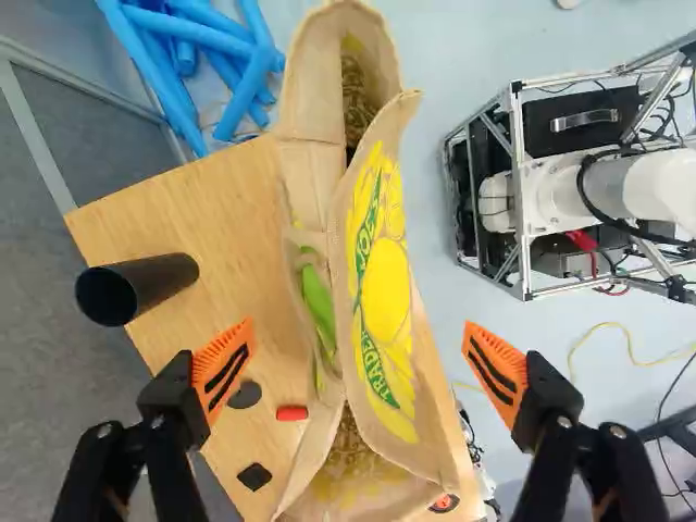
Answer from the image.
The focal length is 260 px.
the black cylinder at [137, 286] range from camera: 13.9 in
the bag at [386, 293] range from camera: 16.3 in
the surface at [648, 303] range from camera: 53.5 in
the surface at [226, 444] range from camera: 24.2 in
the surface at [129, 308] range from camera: 16.0 in
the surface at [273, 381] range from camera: 22.7 in
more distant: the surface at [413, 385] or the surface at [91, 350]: the surface at [91, 350]
